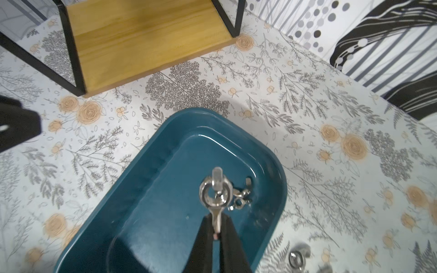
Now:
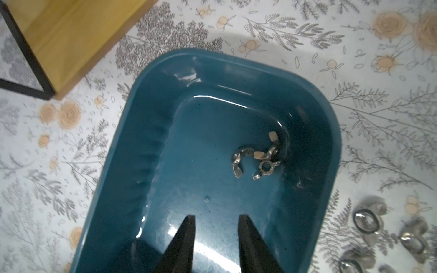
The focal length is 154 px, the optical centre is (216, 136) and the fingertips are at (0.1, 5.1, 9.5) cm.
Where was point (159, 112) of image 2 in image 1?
[173, 140]
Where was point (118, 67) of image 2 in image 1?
[146, 91]
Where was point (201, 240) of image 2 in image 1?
[172, 251]
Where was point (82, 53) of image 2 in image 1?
[121, 72]
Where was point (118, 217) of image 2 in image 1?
[114, 212]
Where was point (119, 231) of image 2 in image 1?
[108, 226]
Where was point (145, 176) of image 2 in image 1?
[144, 185]
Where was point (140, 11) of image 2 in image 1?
[178, 61]
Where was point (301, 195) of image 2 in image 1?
[257, 230]
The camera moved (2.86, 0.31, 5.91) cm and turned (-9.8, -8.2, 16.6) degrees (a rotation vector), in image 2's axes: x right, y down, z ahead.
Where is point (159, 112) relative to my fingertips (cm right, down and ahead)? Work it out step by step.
Same point in image 1: (173, 140)
Lens distortion: small
Corrected for the turn = (173, 140) rotated by (9.8, 8.2, -16.6) degrees = (195, 123)
Parallax in x = 195 - 159 = 36 px
Pixels from centre = 195 - 216 = -21 px
Depth = (focal length * move right - pixels from centre * move ahead) / parallax = (154 * 2.86 - (-21) * 5.91) / 36 = (440.44 - (-124.11)) / 36 = 564.55 / 36 = 15.7 cm
Right of the camera = (x - centre x) * depth / focal length = (159 - 216) * 15.7 / 154 = -5.8 cm
Down from the camera = (y - centre y) * depth / focal length = (112 - 136) * 15.7 / 154 = -2.4 cm
Offset = (right, down, depth) - fingertips = (-5.8, -2.4, 15.7) - (0.1, 5.1, 9.5) = (-5.9, -7.5, 6.2) cm
Is that point where the fingertips would close? no
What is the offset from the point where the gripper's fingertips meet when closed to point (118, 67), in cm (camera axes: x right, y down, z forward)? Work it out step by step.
Same point in image 1: (146, 91)
Lens distortion: small
Corrected for the turn = (146, 91) rotated by (9.8, 8.2, -16.6) degrees = (155, 84)
Parallax in x = 155 - 118 = 37 px
Pixels from centre = 155 - 216 = -61 px
Depth = (focal length * move right - pixels from centre * move ahead) / parallax = (154 * 2.86 - (-61) * 5.91) / 37 = (440.44 - (-360.51)) / 37 = 800.95 / 37 = 21.6 cm
Right of the camera: about -13.9 cm
Down from the camera: about -9.1 cm
Offset = (right, down, depth) - fingertips = (-13.9, -9.1, 21.6) - (0.1, 5.1, 9.5) = (-14.0, -14.2, 12.1) cm
Is that point where the fingertips would close? no
